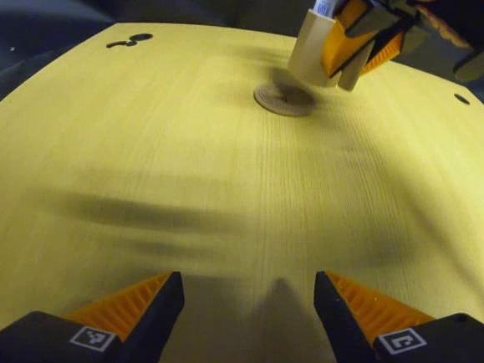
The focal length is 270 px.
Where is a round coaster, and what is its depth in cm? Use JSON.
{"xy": [284, 100], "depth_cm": 38.1}
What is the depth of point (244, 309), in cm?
16.5
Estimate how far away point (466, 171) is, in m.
0.316
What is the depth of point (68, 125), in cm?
27.5
